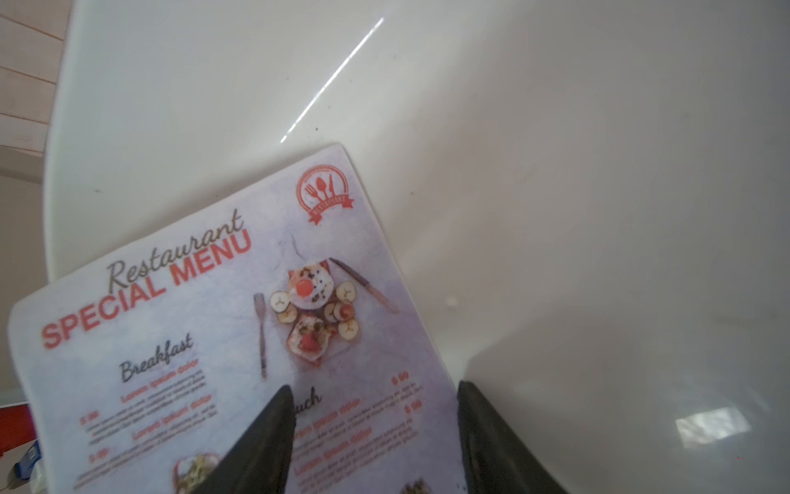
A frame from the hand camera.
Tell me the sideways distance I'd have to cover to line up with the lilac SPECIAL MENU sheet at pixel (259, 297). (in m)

0.049 metres left

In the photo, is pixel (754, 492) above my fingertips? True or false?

False

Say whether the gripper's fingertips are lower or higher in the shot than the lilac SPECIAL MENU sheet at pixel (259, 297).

Lower

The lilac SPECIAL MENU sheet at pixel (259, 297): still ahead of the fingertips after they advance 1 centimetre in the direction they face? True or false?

True

